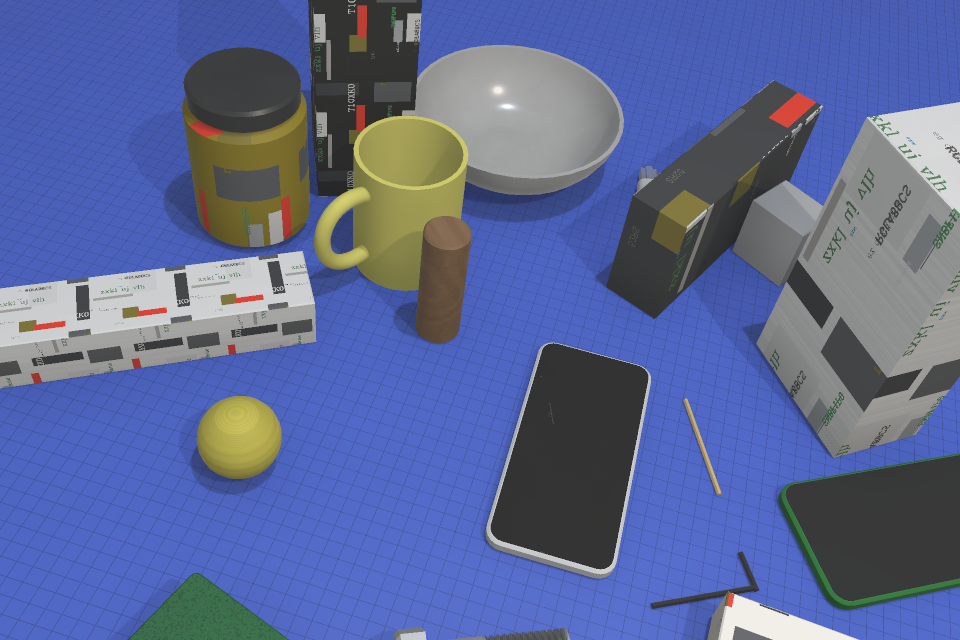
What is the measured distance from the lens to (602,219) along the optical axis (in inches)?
27.96

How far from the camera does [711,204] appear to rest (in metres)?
0.605

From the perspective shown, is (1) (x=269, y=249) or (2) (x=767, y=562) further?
(1) (x=269, y=249)

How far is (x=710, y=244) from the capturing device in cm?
65.6

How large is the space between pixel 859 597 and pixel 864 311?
0.498 ft

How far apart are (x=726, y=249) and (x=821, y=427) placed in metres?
0.157

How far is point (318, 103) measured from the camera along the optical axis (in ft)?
2.083

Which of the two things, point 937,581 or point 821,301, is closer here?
point 937,581

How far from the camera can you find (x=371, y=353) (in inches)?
23.96

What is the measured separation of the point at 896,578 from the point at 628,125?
1.312ft

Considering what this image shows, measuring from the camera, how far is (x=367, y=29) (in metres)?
0.600

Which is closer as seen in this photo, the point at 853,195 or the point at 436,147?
the point at 853,195

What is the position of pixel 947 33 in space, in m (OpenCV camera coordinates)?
(0.436, -0.267, 0.928)

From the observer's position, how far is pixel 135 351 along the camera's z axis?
1.875 ft

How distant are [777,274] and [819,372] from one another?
0.109 meters

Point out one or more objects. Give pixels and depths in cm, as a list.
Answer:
- mug [395,206]: 59.1 cm
- block [777,230]: 66.0 cm

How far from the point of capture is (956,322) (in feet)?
1.678

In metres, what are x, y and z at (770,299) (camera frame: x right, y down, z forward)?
(0.197, -0.014, 0.675)
